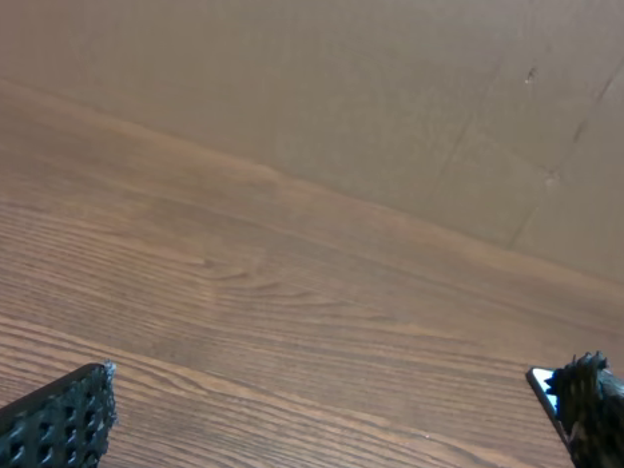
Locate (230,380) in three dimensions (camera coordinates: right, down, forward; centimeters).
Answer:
(-5.6, 10.1, 30.0)

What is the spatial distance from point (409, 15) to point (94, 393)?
550mm

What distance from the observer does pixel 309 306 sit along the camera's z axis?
0.39 metres

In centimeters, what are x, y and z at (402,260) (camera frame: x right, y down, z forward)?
(10.9, 3.1, 51.7)

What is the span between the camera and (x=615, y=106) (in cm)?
55.0

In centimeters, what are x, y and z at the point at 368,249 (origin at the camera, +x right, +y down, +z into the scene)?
(6.7, 1.8, 51.2)

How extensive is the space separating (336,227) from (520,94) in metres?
0.30

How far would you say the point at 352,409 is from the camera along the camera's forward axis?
0.31m

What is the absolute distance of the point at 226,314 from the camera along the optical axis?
0.35 meters

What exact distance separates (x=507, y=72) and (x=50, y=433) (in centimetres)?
60.2

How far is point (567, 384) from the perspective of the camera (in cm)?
8.8

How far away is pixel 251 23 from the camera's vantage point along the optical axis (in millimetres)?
538

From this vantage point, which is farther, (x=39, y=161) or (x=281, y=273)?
(x=39, y=161)

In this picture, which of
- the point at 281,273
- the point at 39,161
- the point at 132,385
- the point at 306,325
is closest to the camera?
the point at 132,385

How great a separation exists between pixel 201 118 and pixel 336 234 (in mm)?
253

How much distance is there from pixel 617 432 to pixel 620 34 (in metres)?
0.61

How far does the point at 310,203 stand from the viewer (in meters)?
0.56

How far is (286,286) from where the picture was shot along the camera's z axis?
0.41 m

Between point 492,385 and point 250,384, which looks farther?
point 492,385

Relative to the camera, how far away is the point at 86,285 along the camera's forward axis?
0.33 m

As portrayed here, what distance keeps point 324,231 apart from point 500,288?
9.17 inches

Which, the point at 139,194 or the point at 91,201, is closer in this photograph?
the point at 91,201

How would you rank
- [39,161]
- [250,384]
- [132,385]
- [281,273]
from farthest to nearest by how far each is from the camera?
[39,161] > [281,273] > [250,384] > [132,385]
